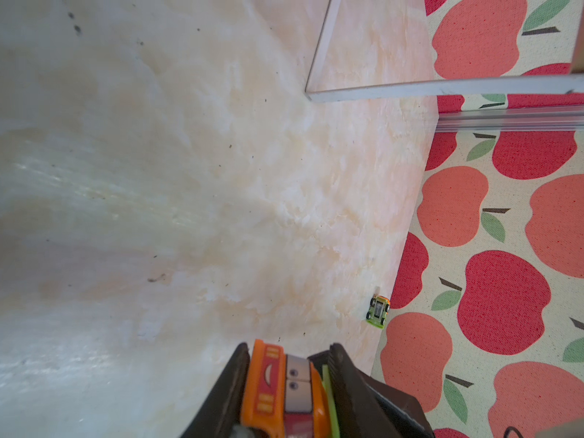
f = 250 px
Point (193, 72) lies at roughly 12.6cm from the camera.
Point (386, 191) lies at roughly 39.7cm from the camera.
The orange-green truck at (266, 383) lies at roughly 7.7cm from the camera.
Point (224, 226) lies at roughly 16.0cm from the camera.
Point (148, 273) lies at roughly 12.8cm from the camera.
